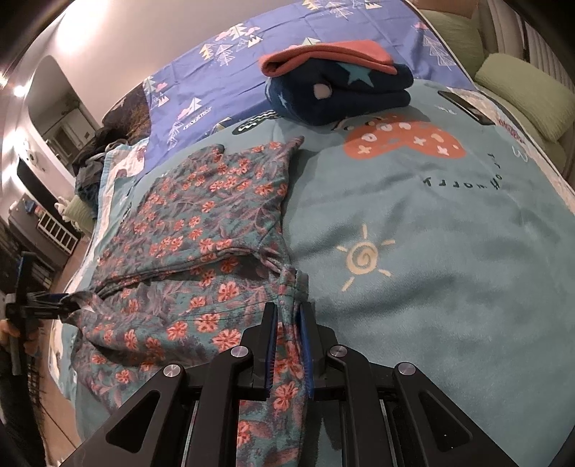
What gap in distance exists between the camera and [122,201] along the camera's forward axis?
30.85 inches

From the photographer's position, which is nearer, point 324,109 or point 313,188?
point 313,188

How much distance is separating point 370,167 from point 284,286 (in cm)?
14.3

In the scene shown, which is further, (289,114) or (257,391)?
(289,114)

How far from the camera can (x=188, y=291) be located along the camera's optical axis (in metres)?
0.179

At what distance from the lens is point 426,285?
11.8 cm

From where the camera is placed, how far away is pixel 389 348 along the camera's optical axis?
0.356 feet

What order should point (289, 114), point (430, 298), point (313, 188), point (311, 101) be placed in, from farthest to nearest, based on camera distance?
point (289, 114)
point (311, 101)
point (313, 188)
point (430, 298)

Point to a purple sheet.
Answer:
(252, 47)

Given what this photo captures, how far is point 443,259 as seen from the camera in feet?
0.397

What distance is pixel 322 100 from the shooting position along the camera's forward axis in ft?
0.803

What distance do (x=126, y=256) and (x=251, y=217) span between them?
22.4cm

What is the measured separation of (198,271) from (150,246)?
0.349 feet

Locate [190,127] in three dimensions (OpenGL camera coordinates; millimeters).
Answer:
(-397, 506, -725)

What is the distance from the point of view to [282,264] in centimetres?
15.0

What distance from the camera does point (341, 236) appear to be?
0.161 meters

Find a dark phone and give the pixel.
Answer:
(464, 106)

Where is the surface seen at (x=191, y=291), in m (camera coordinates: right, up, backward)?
(-0.086, -0.033, -0.178)

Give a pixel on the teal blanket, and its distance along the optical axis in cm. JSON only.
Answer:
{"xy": [449, 259], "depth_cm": 11.9}

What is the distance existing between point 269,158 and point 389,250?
6.33 inches
